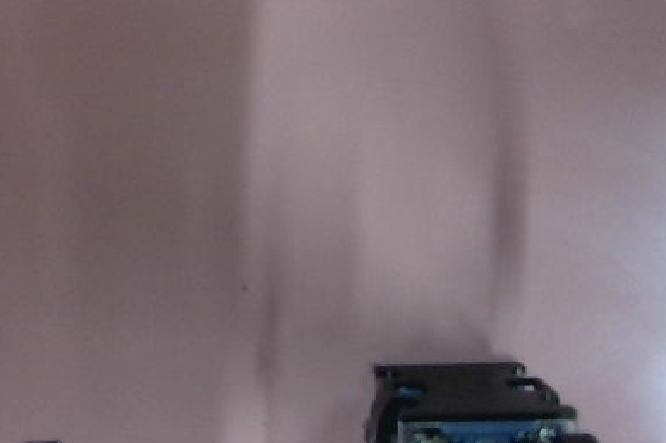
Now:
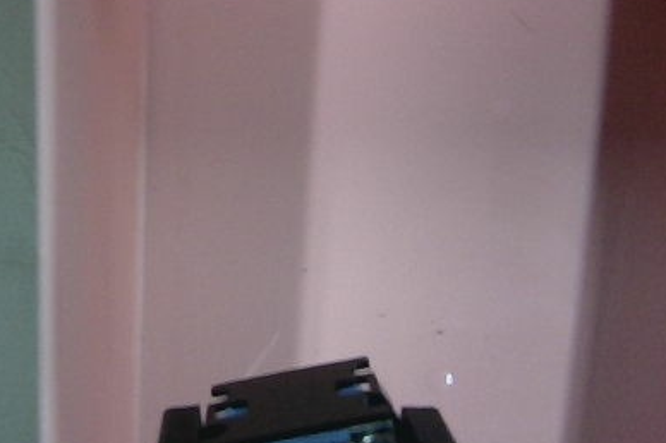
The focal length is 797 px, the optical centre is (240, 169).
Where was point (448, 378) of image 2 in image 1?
out of view
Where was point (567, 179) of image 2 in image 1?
out of view
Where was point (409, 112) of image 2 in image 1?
[427, 18]
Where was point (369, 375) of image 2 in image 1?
on the gripper
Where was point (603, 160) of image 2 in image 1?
out of view
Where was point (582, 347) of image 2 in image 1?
out of view
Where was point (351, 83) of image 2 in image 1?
out of view
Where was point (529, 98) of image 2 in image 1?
out of view
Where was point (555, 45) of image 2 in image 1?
out of view
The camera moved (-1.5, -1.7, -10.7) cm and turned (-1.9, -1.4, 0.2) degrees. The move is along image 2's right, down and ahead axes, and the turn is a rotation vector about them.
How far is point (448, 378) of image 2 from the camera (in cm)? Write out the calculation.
In image 1: out of view, so can't triangulate
Estimated depth ≈ 28.1 cm
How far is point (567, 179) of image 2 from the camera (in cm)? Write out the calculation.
In image 1: out of view, so can't triangulate
Estimated depth ≈ 26.8 cm
